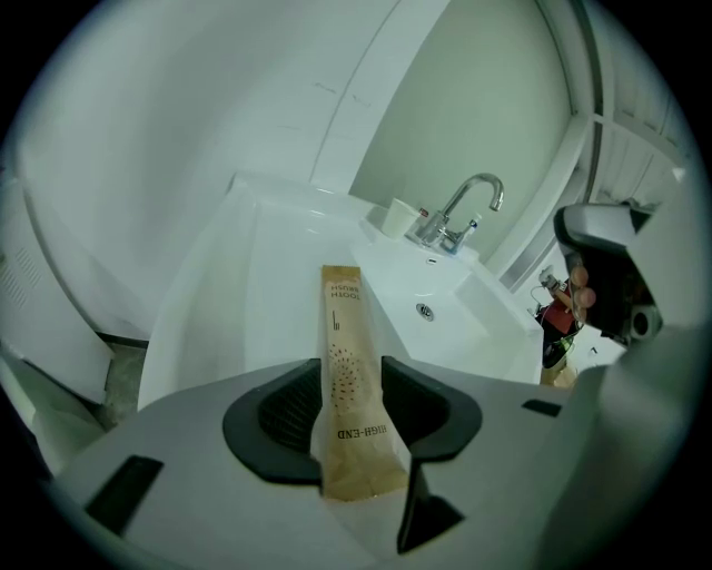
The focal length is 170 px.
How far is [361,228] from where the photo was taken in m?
0.370

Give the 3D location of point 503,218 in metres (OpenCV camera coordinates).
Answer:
(1.033, -0.448, 0.904)

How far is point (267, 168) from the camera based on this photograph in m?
0.268

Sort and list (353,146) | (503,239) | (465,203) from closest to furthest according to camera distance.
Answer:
1. (353,146)
2. (465,203)
3. (503,239)

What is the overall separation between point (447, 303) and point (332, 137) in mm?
596

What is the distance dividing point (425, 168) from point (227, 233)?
649 mm

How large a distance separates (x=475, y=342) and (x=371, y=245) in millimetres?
461

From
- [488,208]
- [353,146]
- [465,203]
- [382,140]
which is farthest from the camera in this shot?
[488,208]

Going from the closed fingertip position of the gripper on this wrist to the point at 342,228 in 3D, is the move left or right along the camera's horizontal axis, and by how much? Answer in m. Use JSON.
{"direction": "left", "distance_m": 0.035}

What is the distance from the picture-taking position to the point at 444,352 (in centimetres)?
38.0

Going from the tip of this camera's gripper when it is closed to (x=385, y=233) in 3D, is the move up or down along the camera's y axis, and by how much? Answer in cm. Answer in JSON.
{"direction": "up", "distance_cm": 16.7}

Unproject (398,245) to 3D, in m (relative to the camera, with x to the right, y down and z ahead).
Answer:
(0.101, -0.087, 0.378)

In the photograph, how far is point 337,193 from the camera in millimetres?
344

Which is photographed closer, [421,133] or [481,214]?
[421,133]

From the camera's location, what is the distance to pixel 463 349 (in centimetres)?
41.4

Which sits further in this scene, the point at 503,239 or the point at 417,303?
the point at 503,239

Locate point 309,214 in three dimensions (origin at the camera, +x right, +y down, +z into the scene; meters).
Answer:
(-0.092, -0.139, 0.320)

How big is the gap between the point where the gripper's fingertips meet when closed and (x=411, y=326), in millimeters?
322

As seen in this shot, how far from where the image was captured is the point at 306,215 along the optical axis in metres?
0.308

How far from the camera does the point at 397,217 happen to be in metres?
0.342

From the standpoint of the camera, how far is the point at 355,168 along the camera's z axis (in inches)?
12.90

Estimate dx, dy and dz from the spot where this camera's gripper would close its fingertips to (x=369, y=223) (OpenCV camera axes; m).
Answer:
(0.026, -0.195, 0.274)

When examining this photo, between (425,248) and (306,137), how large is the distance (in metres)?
0.385

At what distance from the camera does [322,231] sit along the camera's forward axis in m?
0.288

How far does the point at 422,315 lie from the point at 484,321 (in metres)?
0.310

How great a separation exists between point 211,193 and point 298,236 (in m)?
0.231

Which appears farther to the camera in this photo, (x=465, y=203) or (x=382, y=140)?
(x=465, y=203)
